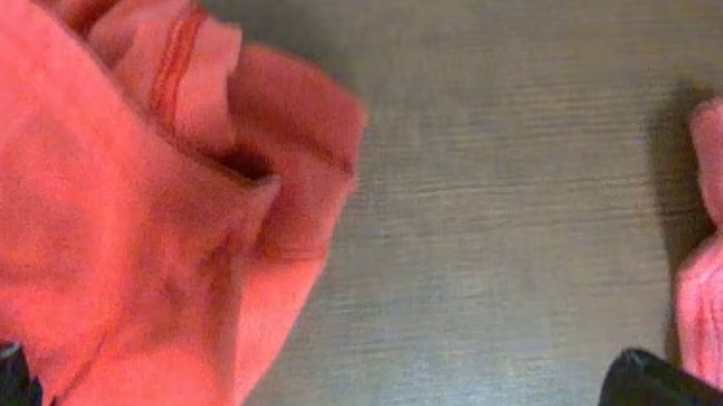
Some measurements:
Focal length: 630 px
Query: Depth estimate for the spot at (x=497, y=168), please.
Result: Close to 7.1in.
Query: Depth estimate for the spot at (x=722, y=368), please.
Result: Close to 6.9in.
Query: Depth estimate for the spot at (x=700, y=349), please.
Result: Close to 7.0in.
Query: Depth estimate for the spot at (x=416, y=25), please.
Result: Close to 7.1in.
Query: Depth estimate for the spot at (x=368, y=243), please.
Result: Close to 6.9in.
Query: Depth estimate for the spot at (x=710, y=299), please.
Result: Close to 7.1in.
